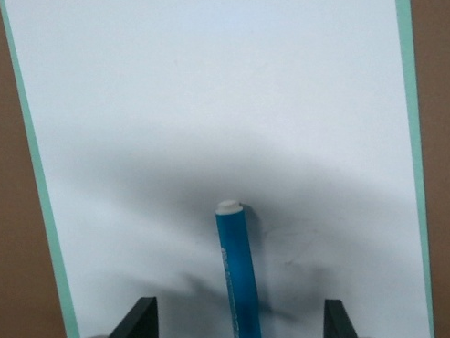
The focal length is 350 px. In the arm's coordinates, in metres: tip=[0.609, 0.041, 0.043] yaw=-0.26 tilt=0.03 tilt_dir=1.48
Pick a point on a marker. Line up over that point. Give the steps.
Marker: at (243, 298)
Going straight down, the gripper lands at: (247, 288)
Offset right in the image ≈ -0.003 m
Offset up in the image ≈ -0.006 m
Image right, in the arm's axes = (cos(yaw), sin(yaw)) = (cos(-0.26), sin(-0.26)) = (0.966, -0.257)
Image up, in the arm's axes = (-sin(yaw), cos(yaw)) = (0.257, 0.966)
Move = offset right × image right + offset up × image up = -0.003 × (0.966, -0.257) + (-0.006) × (0.257, 0.966) = (-0.004, -0.005) m
Goal = tip + move = (0.609, 0.041) + (-0.004, -0.005) = (0.605, 0.036) m
Distance to move = √((-0.004)² + (-0.005)²) = 0.006 m
Lined up to begin with (within 0.02 m)? 0.006 < 0.02, so yes
